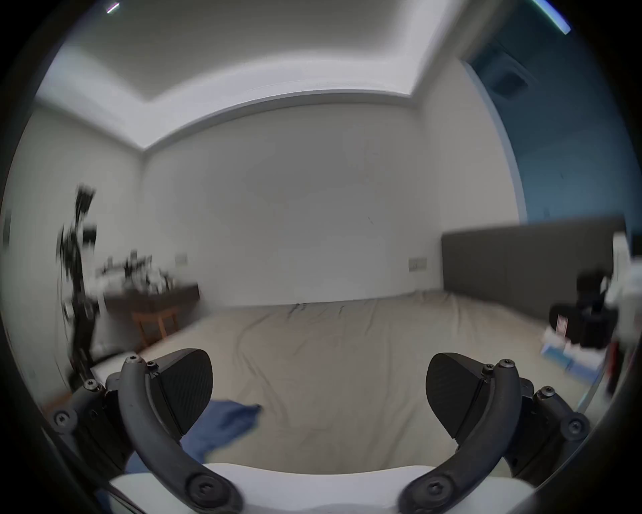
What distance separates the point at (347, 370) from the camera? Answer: 605 mm
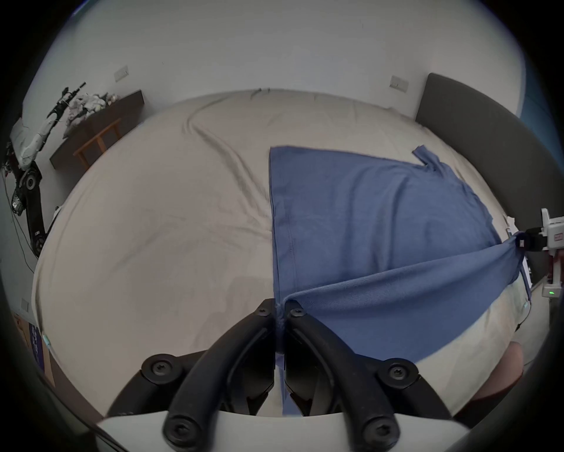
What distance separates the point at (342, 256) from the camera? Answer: 189 mm
